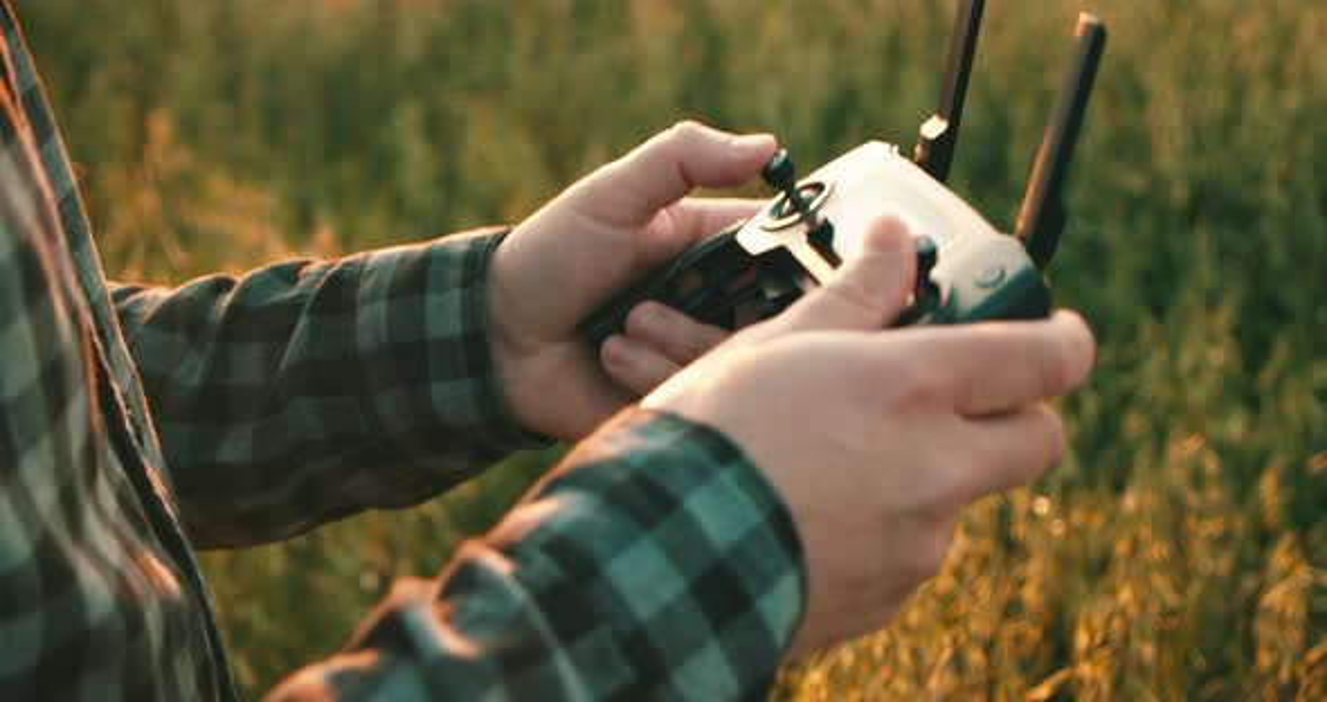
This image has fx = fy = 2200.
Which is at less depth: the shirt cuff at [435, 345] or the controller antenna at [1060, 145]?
controller antenna
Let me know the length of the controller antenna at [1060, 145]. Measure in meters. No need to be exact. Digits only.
0.07
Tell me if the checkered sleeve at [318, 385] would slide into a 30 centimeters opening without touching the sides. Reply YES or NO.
YES
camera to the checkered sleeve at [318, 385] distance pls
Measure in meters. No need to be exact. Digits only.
0.78
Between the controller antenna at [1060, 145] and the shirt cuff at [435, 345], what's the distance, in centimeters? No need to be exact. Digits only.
25
